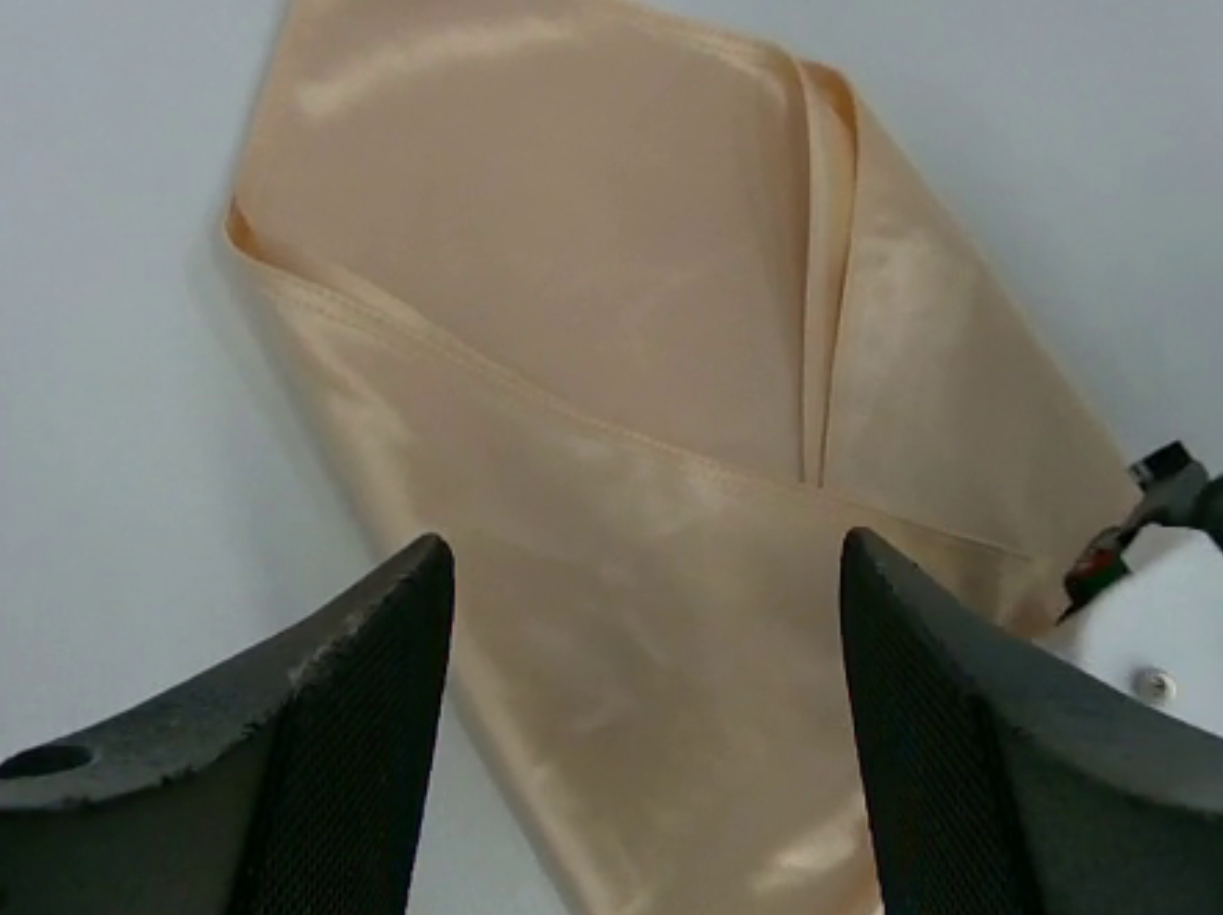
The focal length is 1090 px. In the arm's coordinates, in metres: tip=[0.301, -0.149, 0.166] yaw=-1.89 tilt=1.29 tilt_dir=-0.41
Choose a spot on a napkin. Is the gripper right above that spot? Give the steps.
Napkin: at (580, 334)
Going straight down, the gripper lands at: (466, 706)
Gap right in the picture ≈ 0.027 m
Gap up in the picture ≈ 0.111 m
Picture right, in the arm's axes = (cos(yaw), sin(yaw)) = (cos(-1.89), sin(-1.89)) = (-0.314, -0.949)
Picture up, in the arm's axes = (-sin(yaw), cos(yaw)) = (0.949, -0.314)
Move = gap right × picture right + gap up × picture up = 0.027 × (-0.314, -0.949) + 0.111 × (0.949, -0.314) = (0.097, -0.060) m
Target = tip + move = (0.301, -0.149) + (0.097, -0.060) = (0.398, -0.209) m
Distance to move = √(0.097² + (-0.060)²) = 0.114 m
Lined up (within 0.02 m)? 0.114 ≥ 0.02, so no
